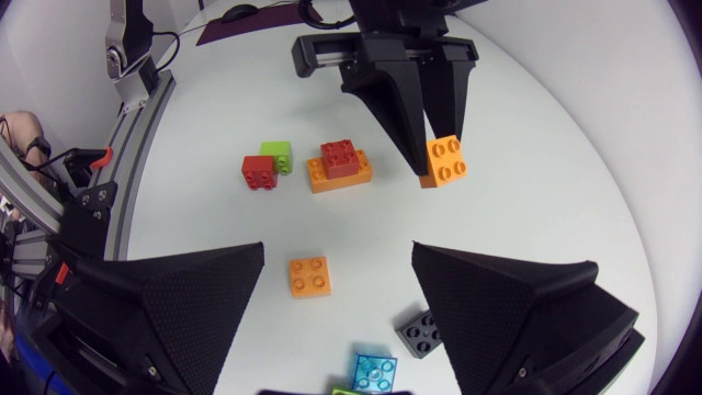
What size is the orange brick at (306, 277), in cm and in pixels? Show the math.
True size ≈ 3.1 cm
Edges: (289, 279), (328, 275)
Size in the image = √((328 − 289)² + (279 − 275)²) = 39 px
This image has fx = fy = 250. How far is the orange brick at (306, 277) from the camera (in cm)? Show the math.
Distance = focal length × true size / size in the image = 250 × 3.1 / 39 = 19.9 cm
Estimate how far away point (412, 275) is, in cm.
21.2
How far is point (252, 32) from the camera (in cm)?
52.3
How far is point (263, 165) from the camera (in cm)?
23.7
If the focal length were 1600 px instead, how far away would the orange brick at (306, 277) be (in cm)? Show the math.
Distance = focal length × true size / size in the image = 1600 × 3.1 / 39 = 127.2 cm
